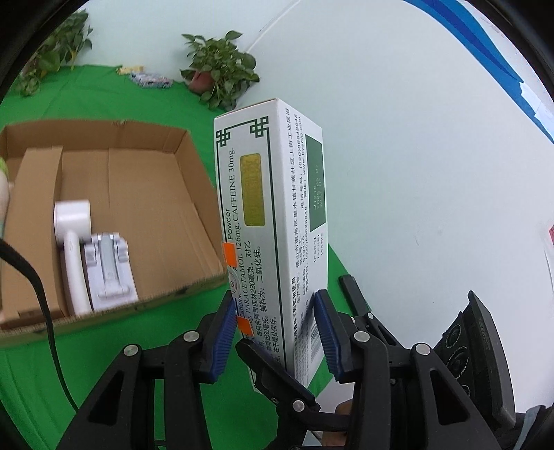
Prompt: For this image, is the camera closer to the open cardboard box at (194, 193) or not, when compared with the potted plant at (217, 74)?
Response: Yes.

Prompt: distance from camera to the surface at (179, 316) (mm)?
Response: 244 mm.

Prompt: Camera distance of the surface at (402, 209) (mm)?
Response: 570 mm.

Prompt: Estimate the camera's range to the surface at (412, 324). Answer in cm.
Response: 57.7 cm.

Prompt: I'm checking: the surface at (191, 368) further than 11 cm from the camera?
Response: No.

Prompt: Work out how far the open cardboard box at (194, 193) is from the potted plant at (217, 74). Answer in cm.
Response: 70.9 cm.

